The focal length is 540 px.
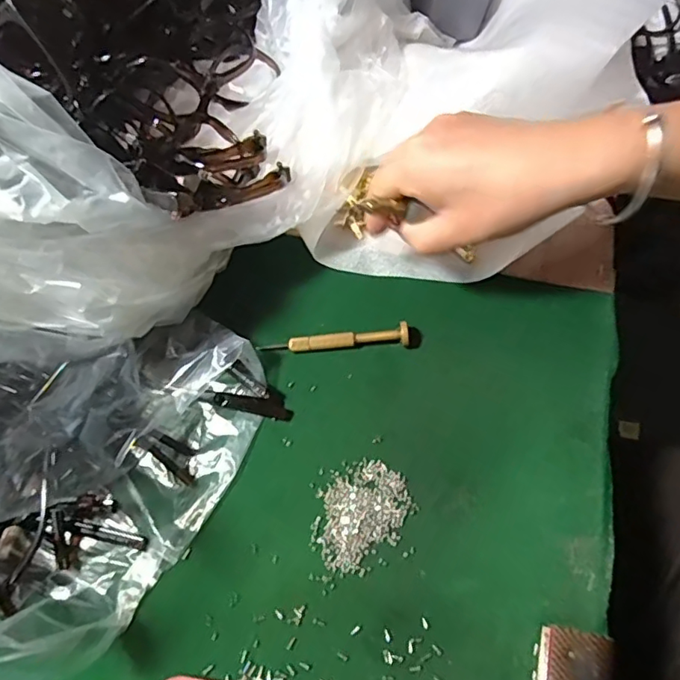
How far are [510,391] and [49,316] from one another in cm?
25.9

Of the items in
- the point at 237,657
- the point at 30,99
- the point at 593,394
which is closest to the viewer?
the point at 30,99

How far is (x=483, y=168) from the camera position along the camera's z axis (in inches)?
10.13

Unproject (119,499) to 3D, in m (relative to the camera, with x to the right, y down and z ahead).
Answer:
(-0.125, 0.090, 0.306)

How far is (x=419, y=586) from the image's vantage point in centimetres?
28.2

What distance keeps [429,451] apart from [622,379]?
3.644 ft

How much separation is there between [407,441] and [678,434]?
1178mm

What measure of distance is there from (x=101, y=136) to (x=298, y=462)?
0.25 meters

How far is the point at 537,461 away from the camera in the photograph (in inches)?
12.05

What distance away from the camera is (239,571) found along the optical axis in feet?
0.94

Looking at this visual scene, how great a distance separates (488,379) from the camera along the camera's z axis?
1.085ft

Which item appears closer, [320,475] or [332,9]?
[320,475]

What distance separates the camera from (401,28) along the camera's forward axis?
0.40 metres

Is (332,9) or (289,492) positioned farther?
(332,9)

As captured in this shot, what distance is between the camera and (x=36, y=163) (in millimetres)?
247

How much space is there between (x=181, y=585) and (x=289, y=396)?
117 mm

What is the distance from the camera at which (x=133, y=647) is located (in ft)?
0.91

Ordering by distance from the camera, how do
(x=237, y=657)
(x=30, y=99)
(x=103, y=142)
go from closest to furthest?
(x=30, y=99) < (x=237, y=657) < (x=103, y=142)

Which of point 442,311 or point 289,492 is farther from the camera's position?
point 442,311

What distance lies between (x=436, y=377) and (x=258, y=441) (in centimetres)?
11.3

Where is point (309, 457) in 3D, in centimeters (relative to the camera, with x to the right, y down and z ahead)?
(-1.7, 6.8, 31.2)

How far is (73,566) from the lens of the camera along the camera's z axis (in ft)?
0.95

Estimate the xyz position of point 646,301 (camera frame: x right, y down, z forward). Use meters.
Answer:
(0.682, -0.086, 1.204)
